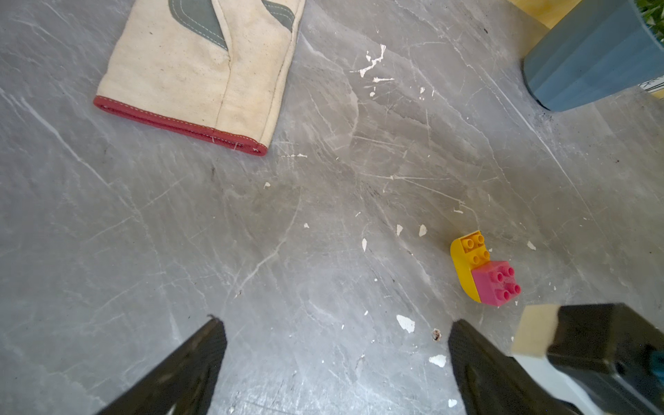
delta to the glove seen at (194, 78) (gripper frame): 119mm to the left / 86mm up / 159mm forward
the pink brick seen at (499, 288) L-R distance from jaws: 158mm to the right
the pink brick seen at (499, 288) offset from fingertips along pointing direction: 100mm
